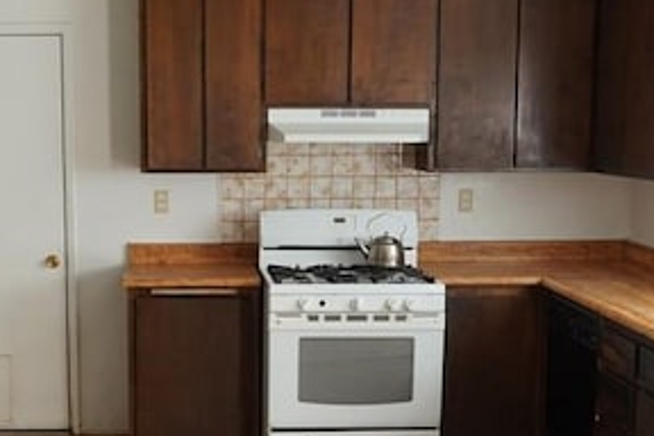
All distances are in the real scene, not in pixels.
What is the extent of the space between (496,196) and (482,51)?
752 mm

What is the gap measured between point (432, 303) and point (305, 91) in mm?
1093

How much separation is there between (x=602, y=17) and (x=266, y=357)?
6.83ft

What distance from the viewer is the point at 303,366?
14.1ft

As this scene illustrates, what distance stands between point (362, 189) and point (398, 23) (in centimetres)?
80

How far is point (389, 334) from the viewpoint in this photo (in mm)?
4341

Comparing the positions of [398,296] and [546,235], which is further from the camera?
[546,235]

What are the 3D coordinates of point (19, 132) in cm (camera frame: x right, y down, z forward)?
(-144, -40, 478)

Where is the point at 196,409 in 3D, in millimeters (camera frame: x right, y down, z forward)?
(-569, 838, 4487)

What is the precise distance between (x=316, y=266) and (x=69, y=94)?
1.40 m

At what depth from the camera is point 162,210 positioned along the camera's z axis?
193 inches

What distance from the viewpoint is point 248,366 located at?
4489 millimetres

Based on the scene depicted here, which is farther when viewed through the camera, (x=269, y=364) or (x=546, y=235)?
(x=546, y=235)

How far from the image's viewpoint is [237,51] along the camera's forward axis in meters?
4.59

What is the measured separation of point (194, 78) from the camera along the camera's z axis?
4.58m

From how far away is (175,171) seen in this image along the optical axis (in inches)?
182

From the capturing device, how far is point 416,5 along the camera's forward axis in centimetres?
469

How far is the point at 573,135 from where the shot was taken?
190 inches

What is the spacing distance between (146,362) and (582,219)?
2222mm

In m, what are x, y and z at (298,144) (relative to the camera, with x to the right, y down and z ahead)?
(-0.14, -0.34, 4.95)
